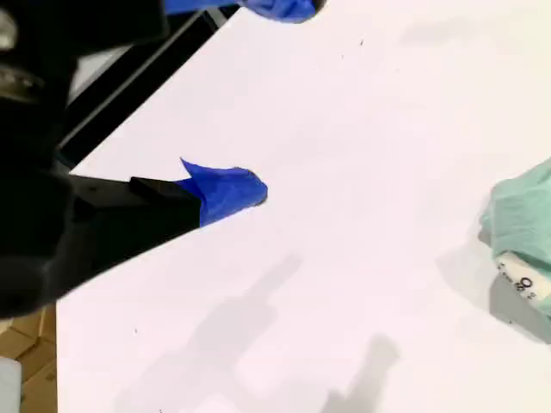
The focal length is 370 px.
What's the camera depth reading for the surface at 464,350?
Its depth is about 0.143 m.
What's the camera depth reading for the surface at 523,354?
Its depth is about 0.133 m.
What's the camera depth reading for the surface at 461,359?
Its depth is about 0.142 m.
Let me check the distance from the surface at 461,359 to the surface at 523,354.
It's about 0.020 m.
